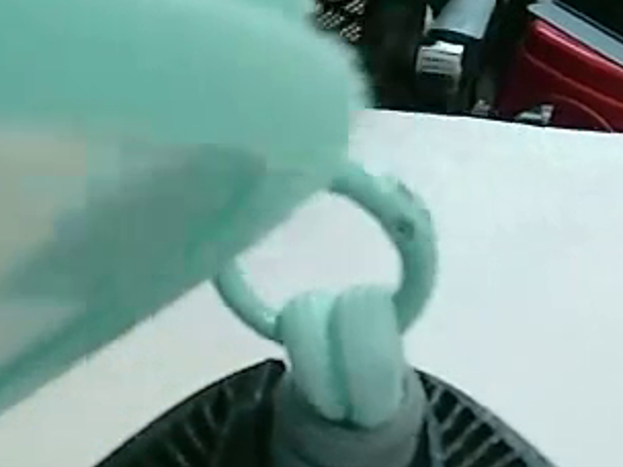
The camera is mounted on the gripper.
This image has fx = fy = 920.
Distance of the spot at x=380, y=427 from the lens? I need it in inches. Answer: 4.4 inches.
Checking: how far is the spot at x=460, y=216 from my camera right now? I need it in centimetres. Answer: That's 33.7 centimetres.
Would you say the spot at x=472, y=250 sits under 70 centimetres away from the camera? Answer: yes
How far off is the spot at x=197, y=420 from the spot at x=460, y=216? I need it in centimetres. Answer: Roughly 23.4 centimetres.
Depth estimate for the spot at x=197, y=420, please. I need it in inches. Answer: Roughly 4.5 inches.
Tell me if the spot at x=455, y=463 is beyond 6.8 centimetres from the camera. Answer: yes
